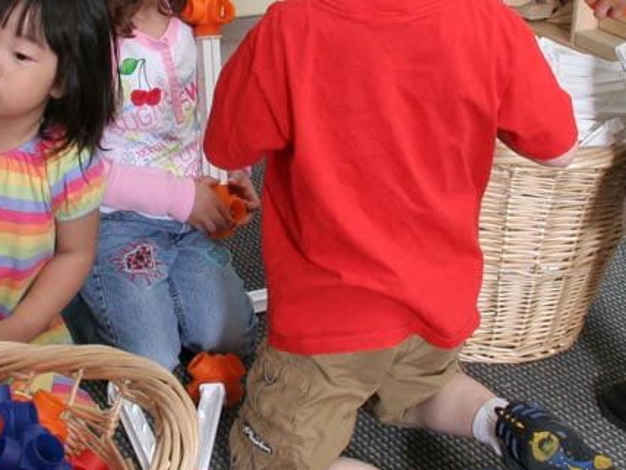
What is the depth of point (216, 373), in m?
2.197
